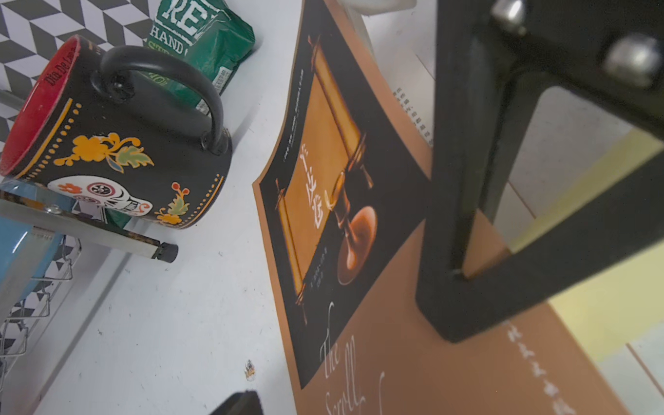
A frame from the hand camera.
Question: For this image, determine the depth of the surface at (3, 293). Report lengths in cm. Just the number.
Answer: 29.8

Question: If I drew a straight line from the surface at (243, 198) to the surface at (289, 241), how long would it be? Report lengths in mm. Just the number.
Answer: 99

